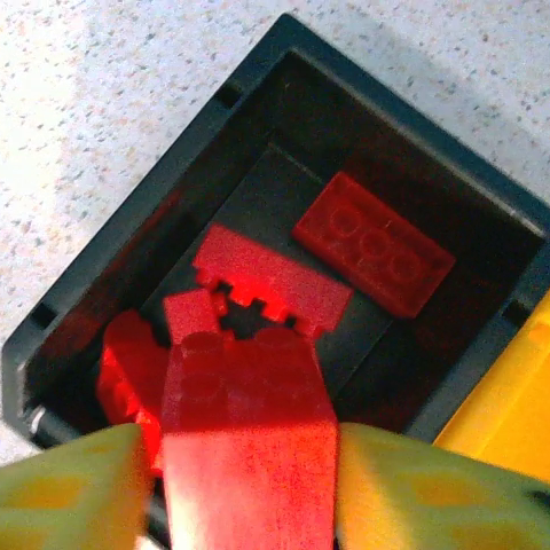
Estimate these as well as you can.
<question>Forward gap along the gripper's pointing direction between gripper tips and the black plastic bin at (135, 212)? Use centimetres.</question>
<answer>6.6 cm</answer>
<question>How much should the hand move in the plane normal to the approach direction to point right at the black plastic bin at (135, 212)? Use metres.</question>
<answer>left: 0.032 m / up: 0.029 m</answer>
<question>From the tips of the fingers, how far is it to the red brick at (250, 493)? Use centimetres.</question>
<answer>1.4 cm</answer>
